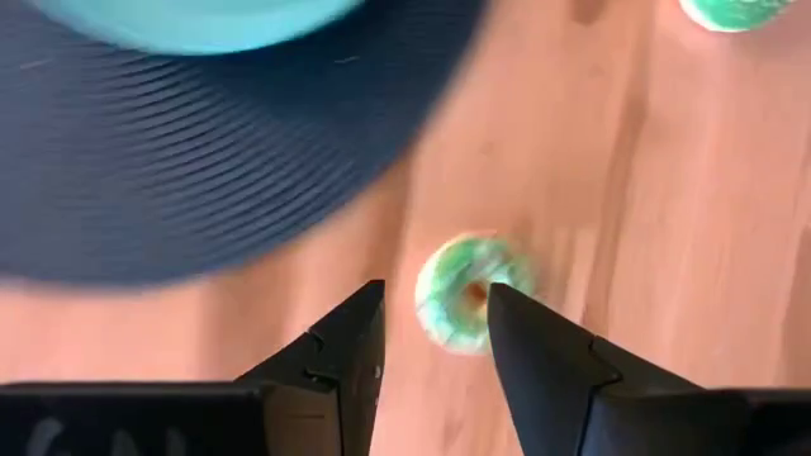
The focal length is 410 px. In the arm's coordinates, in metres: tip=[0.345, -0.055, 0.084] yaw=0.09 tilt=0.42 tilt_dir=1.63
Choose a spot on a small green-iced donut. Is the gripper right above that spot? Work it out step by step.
Small green-iced donut: at (472, 291)
Where the gripper would land: (428, 285)
Gap right in the picture ~ 0.020 m
Gap up in the picture ~ -0.003 m
Picture right, in the arm's axes = (cos(yaw), sin(yaw)) = (cos(0.09), sin(0.09)) = (0.996, 0.090)
Picture up, in the arm's axes = (-sin(yaw), cos(yaw)) = (-0.090, 0.996)
Move = gap right * picture right + gap up * picture up = 0.020 * (0.996, 0.090) + (-0.003) * (-0.090, 0.996) = (0.020, -0.001) m
Goal = tip + move = (0.345, -0.055) + (0.020, -0.001) = (0.365, -0.056) m
Length of the move = sqrt(0.020**2 + (-0.001)**2) = 0.02002 m
Lined up (within 0.02 m)? 0.02002 >= 0.02, so no
